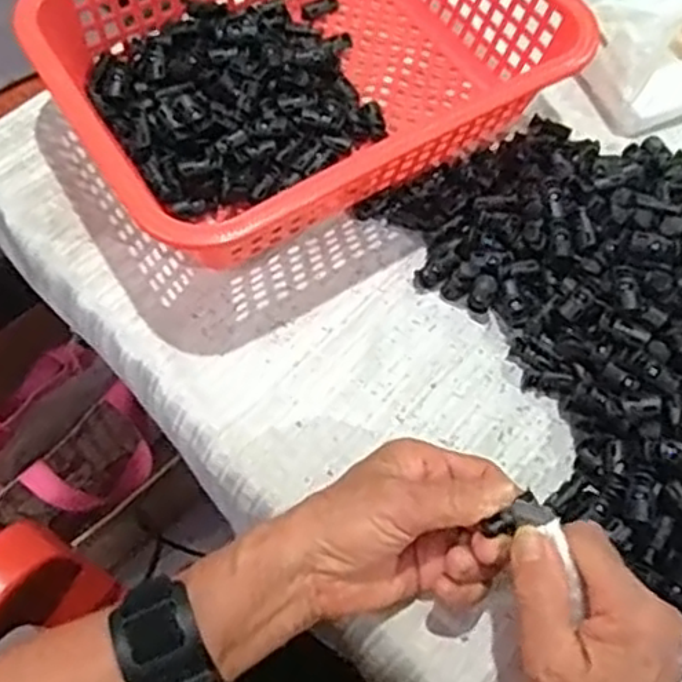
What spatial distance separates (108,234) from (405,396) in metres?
0.199

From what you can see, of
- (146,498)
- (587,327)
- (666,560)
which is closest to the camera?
(666,560)

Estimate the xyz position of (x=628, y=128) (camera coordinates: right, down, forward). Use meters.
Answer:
(0.189, -0.140, 0.537)

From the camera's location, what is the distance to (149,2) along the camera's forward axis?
0.503 m

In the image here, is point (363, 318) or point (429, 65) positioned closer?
point (363, 318)

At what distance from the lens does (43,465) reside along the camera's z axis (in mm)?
753

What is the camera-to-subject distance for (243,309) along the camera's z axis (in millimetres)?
471

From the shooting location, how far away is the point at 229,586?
370mm

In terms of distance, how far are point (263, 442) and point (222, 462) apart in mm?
24

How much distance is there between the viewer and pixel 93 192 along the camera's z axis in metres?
0.496

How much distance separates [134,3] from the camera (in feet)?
1.633

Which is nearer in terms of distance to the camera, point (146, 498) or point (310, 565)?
point (310, 565)

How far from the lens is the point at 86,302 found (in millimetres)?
470

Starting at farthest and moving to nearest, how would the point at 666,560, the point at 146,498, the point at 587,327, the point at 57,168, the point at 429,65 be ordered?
the point at 146,498 → the point at 429,65 → the point at 57,168 → the point at 587,327 → the point at 666,560

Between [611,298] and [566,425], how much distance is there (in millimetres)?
72

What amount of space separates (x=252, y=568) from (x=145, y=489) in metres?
0.423

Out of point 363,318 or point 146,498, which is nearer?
point 363,318

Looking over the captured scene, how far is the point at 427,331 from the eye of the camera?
18.55 inches

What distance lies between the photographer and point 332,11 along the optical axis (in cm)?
56.6

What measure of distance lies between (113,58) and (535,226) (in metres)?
0.280

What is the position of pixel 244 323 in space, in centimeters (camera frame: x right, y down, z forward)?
(-5.5, -1.1, 46.8)

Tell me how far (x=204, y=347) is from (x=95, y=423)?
36.1 cm

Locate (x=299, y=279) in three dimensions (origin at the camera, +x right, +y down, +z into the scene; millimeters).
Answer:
(-24, -37, 481)
